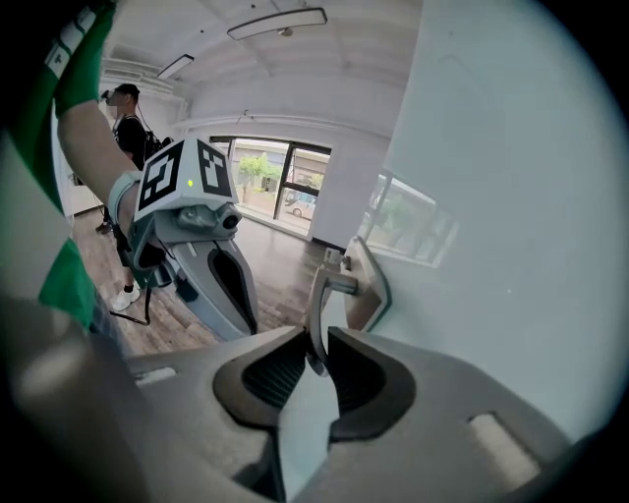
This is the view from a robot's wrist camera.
extra depth of pixel (255, 180) over pixel (335, 163): 3ft
pixel (275, 249) depth from viewpoint: 8ft
camera proximity pixel (278, 270) vs pixel (253, 141): pixel (278, 270)
depth of pixel (275, 217): 11ft
pixel (266, 222) camera range: 10ft
measured distance pixel (255, 180) to pixel (278, 270): 8ft
